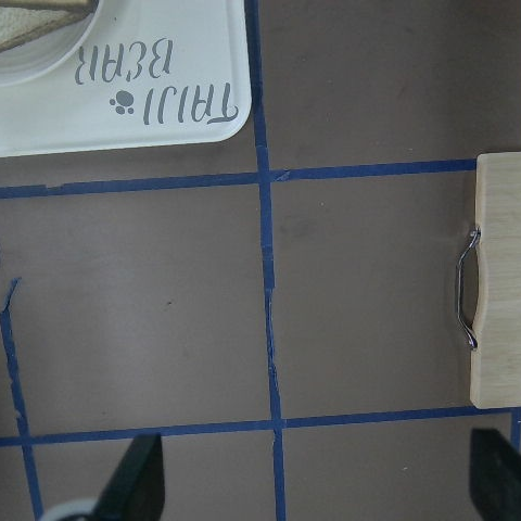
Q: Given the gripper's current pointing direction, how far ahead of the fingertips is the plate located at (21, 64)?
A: about 0.277 m
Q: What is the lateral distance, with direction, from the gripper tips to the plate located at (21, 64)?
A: left 0.223 m
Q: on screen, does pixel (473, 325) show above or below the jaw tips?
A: above
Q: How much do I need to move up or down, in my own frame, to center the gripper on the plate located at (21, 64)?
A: up 0.190 m
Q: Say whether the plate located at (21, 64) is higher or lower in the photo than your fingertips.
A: higher
